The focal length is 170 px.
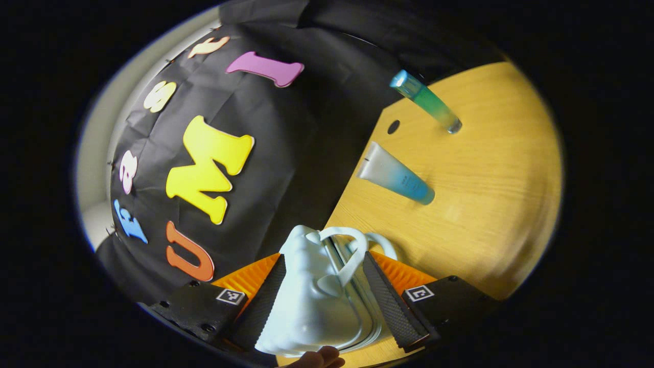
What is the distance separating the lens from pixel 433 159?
0.257 meters

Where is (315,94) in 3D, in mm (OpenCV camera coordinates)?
(-37, -357, 478)

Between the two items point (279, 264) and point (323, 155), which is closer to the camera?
point (279, 264)

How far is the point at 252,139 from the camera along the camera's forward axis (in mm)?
462

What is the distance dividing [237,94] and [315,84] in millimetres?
287

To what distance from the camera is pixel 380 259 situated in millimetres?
119

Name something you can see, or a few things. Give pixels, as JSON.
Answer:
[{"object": "green bottle", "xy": [426, 100]}, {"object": "white suitcase", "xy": [311, 296]}, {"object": "wooden worktop", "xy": [486, 204]}, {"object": "blue-tipped tube", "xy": [396, 174]}]

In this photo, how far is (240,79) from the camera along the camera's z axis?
16.71 inches

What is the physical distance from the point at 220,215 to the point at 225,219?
0.022 metres

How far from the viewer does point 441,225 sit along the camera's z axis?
0.190 m

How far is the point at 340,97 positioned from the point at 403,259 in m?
0.568

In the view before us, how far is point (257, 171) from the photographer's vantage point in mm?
477

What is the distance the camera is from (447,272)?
0.138 metres

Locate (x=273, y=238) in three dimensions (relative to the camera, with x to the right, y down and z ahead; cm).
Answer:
(-18.0, 20.4, 50.8)

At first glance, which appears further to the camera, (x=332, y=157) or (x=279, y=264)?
(x=332, y=157)

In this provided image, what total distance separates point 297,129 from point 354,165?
23.5 cm

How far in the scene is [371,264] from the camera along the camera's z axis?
0.112 m
